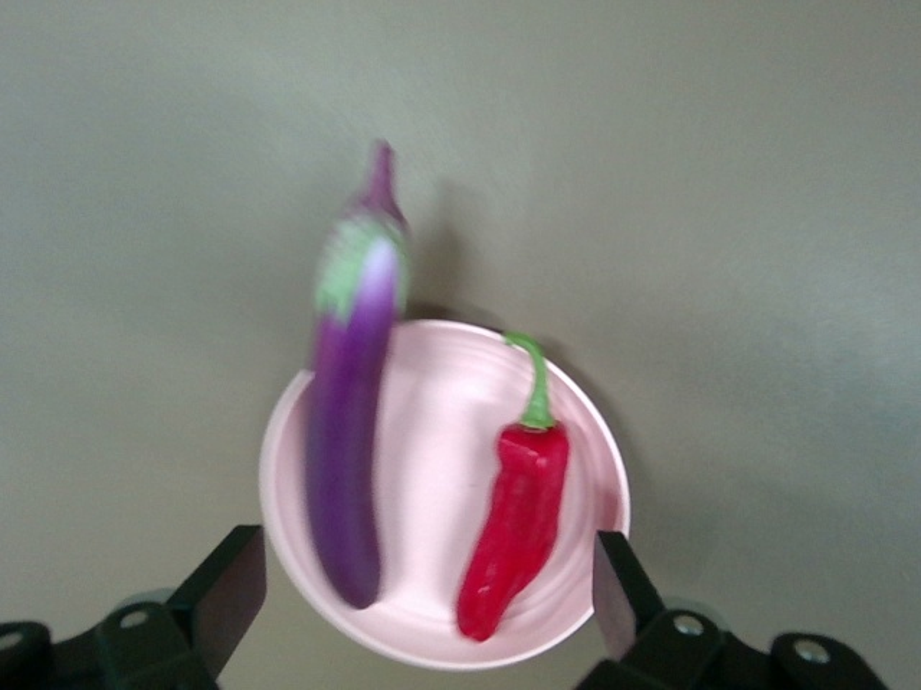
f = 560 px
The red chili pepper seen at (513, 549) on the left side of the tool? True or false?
False
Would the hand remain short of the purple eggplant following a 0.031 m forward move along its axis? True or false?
True
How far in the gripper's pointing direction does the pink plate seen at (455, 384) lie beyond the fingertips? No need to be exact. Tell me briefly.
0.14 m forward.
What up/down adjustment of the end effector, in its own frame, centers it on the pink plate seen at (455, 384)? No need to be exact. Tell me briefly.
Move 0.03 m up.
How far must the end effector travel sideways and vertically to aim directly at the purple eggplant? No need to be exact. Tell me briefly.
Go 0.03 m left and 0.09 m up.
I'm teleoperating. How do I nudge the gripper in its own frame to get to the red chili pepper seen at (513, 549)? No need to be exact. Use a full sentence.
Move the gripper 0.03 m right, 0.05 m down and 0.11 m forward.
